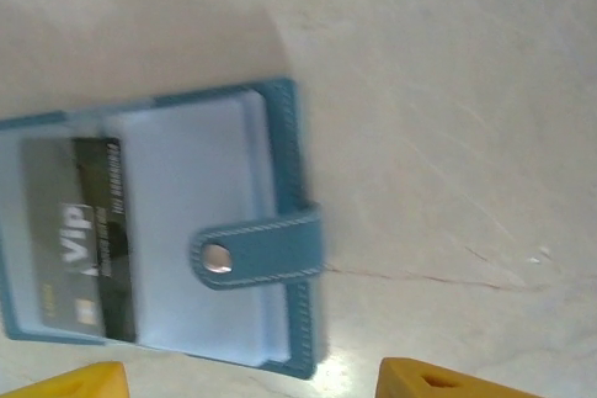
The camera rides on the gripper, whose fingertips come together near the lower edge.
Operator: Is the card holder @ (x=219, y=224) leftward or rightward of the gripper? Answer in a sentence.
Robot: Compared with the jaws, the card holder @ (x=219, y=224) is off to the left.
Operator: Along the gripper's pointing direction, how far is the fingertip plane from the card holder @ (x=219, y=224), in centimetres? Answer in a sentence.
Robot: The fingertips would draw level with the card holder @ (x=219, y=224) after a forward move of 8.3 cm.
